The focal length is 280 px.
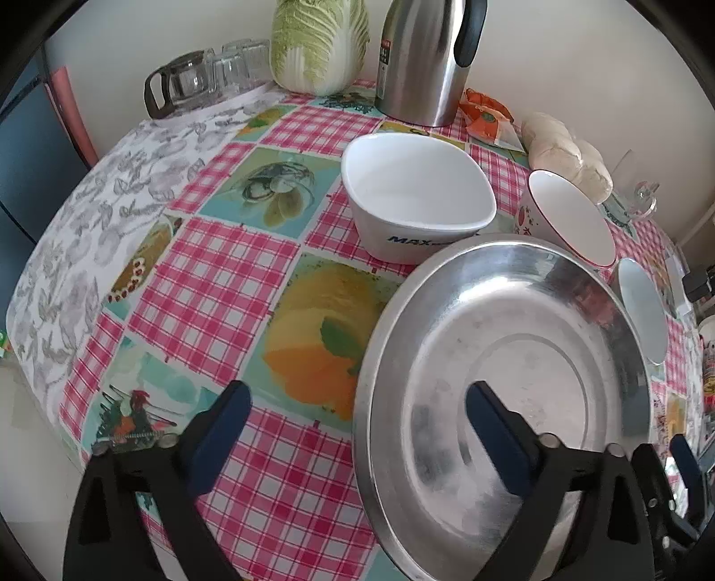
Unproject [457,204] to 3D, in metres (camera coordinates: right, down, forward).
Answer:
(0.084, -0.085, 0.207)

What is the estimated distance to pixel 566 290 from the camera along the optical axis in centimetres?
16.0

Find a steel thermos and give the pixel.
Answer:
(425, 58)

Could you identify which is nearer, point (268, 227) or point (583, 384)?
point (583, 384)

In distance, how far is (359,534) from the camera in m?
0.128

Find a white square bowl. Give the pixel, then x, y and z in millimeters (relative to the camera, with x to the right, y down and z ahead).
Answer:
(415, 196), at (55, -102, 236)

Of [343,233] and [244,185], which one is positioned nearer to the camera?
[343,233]

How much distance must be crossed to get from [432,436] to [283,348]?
0.362ft

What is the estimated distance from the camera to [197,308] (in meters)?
0.188

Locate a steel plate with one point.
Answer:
(505, 357)

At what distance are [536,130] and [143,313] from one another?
0.511 m

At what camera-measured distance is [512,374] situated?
5.95 inches

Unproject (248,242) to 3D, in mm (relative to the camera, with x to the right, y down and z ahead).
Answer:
(-90, -54, 213)

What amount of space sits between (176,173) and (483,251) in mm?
341

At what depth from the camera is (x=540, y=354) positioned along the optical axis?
15.6cm

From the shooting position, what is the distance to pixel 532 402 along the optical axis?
14.5 cm

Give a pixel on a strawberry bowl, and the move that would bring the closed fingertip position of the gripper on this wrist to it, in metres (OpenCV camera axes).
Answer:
[568, 219], offset (0.217, -0.124, 0.078)

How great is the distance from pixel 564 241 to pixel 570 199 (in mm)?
100

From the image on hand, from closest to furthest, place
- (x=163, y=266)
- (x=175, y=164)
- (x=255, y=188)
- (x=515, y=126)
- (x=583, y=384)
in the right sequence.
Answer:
(x=583, y=384), (x=163, y=266), (x=255, y=188), (x=175, y=164), (x=515, y=126)

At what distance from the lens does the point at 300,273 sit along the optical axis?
0.669 ft

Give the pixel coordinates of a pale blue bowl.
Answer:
(644, 313)

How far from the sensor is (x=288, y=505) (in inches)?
5.30
